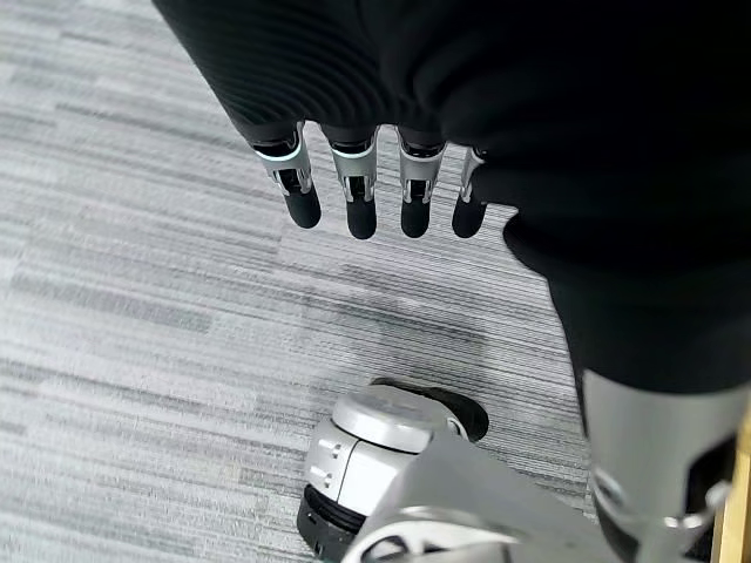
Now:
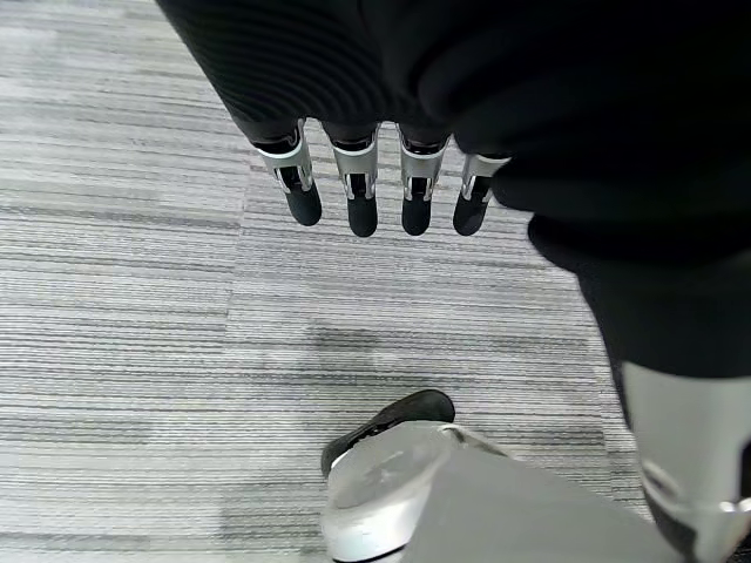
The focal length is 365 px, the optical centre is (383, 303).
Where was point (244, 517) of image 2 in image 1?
[272, 405]
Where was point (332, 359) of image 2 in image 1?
[362, 295]
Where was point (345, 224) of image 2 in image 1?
[395, 175]
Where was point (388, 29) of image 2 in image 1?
on the gripper
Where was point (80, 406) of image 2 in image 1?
[157, 294]
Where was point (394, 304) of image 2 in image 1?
[426, 257]
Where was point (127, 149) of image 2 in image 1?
hidden
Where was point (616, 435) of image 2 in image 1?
hidden
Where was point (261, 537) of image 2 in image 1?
[283, 423]
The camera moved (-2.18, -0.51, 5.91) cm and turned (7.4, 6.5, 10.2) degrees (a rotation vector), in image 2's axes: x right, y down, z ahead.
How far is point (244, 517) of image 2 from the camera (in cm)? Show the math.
Match in image 1: (272, 405)
Lens distortion: small
With the camera's turn undone = (272, 405) rotated by (-7.4, -6.5, -10.2) degrees = (245, 487)
Disparity in y = 487 - 517 = -30 px
Pixels from centre = 487 - 303 = 184 px
Depth = (focal length * move down - pixels from centre * move ahead) / disparity = (365 * (-0.51) - 184 * 5.91) / (-30) = (-186.15 - 1087.44) / (-30) = -1273.59 / (-30) = 42.5 cm
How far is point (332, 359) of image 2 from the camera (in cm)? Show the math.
Match in image 1: (362, 295)
Lens distortion: small
With the camera's turn undone = (362, 295) rotated by (-7.4, -6.5, -10.2) degrees = (323, 350)
Disparity in x = 323 - 332 = -9 px, too small to triangulate
Depth: about 49.4 cm
